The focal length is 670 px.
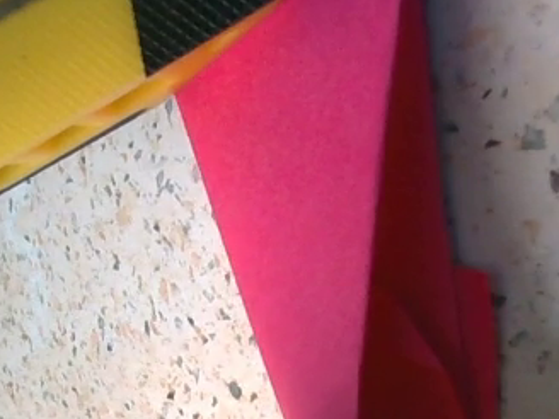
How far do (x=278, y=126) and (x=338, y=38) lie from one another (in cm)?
1.5

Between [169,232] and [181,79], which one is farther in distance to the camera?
[169,232]

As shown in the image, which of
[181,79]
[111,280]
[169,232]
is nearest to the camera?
[181,79]

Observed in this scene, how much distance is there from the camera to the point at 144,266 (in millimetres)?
144

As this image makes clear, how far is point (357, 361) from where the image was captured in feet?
0.277

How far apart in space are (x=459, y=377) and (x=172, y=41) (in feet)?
0.175

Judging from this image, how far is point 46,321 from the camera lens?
0.185 meters

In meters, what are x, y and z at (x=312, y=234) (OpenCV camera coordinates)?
(0.005, 0.003, 0.089)

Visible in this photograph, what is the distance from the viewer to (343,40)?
8.2 centimetres

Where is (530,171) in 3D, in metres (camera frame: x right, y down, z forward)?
(0.029, -0.005, 0.076)

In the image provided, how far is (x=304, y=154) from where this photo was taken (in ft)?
0.291

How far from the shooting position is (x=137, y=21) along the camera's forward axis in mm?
85

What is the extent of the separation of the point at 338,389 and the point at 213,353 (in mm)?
44

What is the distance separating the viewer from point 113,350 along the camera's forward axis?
0.158 m

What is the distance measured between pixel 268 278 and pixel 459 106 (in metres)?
0.037

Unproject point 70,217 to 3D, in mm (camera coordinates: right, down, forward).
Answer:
(-50, 2, 169)

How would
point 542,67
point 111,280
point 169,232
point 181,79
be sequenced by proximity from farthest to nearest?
point 111,280, point 169,232, point 181,79, point 542,67

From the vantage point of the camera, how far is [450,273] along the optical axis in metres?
0.079

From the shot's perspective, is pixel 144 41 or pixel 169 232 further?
pixel 169 232

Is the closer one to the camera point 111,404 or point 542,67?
point 542,67

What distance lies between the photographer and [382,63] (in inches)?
3.12
